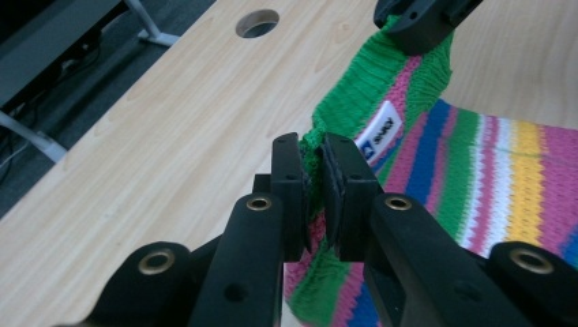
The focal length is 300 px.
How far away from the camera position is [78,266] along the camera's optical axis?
21.7 cm

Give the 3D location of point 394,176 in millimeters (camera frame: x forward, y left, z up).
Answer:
(187, -67, -8)

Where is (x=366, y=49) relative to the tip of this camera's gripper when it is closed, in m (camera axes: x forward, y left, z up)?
(0.017, -0.024, 0.058)

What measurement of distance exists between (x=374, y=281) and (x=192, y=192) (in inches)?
7.10

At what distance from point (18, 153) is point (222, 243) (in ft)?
5.590

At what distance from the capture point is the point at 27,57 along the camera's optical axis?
3.762ft

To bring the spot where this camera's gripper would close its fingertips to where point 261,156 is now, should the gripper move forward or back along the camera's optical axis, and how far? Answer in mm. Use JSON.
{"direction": "forward", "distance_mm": 116}

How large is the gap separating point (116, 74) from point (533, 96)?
1673 mm

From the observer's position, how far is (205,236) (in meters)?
0.205

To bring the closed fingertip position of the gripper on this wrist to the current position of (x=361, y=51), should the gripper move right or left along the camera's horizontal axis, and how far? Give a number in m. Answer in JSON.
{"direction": "right", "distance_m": 0.023}

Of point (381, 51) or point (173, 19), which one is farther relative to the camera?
point (173, 19)

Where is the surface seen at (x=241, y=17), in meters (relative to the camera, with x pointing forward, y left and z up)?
(0.337, 0.054, 0.168)

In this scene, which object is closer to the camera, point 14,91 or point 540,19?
point 540,19

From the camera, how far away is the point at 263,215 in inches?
2.75

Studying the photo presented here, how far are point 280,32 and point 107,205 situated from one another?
230mm

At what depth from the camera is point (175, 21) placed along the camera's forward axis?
5.312 feet

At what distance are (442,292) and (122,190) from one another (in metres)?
0.257

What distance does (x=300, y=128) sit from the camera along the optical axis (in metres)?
0.234

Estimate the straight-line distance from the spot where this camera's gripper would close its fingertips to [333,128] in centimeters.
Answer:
2.4

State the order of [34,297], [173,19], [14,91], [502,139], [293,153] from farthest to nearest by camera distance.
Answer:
[173,19]
[14,91]
[34,297]
[502,139]
[293,153]

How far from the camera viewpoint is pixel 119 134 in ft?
0.924

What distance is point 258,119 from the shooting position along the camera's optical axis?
9.84 inches

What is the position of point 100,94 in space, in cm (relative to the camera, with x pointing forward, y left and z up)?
(140.4, 90.3, 33.1)

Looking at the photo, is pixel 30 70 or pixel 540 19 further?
pixel 30 70

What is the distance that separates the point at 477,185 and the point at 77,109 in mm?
1664

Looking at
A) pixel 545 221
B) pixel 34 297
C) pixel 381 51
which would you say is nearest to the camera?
pixel 381 51

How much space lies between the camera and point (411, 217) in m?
0.067
